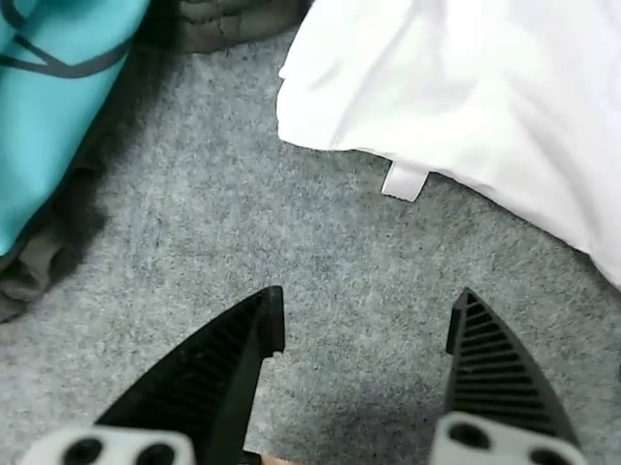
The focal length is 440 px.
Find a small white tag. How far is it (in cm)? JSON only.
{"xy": [403, 180], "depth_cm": 17.9}
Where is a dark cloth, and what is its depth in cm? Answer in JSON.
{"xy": [224, 19], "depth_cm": 14.7}
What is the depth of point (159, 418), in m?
0.082
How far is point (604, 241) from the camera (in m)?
0.180
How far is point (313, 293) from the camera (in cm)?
19.3
